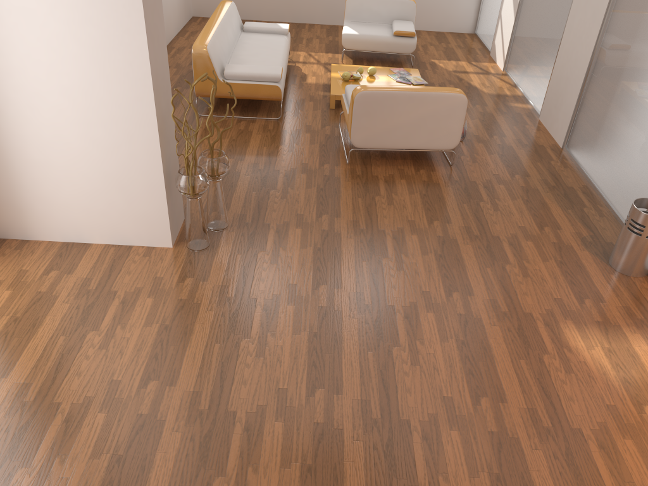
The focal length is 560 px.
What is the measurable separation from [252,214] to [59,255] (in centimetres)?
127

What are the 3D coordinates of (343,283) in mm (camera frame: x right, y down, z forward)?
(117, 244, 3401)

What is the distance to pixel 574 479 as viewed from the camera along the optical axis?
2392mm

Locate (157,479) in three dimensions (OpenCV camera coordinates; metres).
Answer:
(-0.68, 0.97, 2.29)

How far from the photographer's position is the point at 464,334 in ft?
10.1

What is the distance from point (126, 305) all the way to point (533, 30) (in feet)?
17.2

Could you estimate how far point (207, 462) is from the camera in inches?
93.1

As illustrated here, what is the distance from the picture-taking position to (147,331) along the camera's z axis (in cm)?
297

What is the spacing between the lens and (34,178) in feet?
10.9

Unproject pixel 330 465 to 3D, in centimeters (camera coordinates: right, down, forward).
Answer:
(3, 94, 238)

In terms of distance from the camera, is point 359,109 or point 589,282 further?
point 359,109

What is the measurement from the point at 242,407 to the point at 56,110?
1912 mm

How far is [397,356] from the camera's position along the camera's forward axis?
115 inches

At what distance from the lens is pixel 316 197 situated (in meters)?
4.22

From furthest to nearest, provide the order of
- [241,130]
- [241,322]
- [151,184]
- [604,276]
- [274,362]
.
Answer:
[241,130]
[604,276]
[151,184]
[241,322]
[274,362]

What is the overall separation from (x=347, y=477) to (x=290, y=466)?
24cm

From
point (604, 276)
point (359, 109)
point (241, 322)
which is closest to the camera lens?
point (241, 322)

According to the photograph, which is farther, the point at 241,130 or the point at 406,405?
the point at 241,130

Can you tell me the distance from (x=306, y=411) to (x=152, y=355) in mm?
847

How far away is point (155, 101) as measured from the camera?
3.07m

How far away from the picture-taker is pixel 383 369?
2847mm

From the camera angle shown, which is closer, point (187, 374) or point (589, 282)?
point (187, 374)

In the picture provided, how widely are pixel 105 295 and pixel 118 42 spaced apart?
1.38 m
